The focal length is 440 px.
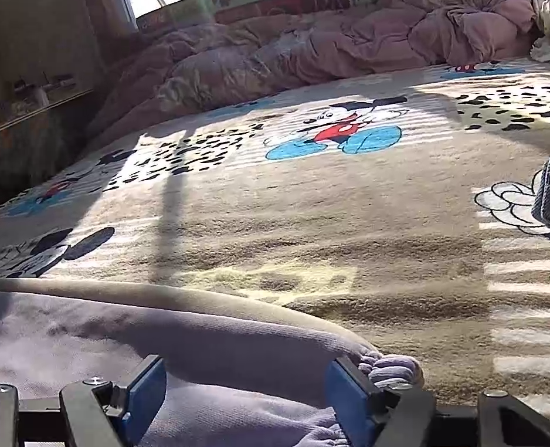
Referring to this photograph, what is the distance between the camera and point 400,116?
60.4 centimetres

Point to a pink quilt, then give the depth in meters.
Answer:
[371, 30], 1.194 meters

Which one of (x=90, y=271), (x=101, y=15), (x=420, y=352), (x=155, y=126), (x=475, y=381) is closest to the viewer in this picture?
(x=475, y=381)

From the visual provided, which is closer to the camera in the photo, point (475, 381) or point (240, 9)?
point (475, 381)

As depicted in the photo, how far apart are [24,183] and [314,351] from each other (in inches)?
90.11

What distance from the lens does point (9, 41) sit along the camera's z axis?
182.0cm

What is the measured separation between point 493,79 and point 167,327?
2.633 feet

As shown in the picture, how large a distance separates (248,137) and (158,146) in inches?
11.44

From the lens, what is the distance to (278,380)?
0.157 m

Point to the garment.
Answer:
(66, 335)

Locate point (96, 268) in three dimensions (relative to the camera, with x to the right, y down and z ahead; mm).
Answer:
(-160, 39, 369)

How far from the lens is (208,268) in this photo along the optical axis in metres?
0.324

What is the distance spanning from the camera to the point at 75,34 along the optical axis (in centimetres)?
173.4

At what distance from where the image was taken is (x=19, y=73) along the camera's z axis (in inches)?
73.92

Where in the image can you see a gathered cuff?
(397, 370)

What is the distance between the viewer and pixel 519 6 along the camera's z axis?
91.3cm

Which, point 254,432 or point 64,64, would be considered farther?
point 64,64

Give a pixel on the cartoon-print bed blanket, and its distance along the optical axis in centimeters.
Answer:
(312,217), 34.6 centimeters

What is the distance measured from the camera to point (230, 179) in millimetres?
515

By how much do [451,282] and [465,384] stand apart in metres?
0.080

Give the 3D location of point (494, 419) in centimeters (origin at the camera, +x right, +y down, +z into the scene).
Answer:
(4.3, 3.7, 7.2)
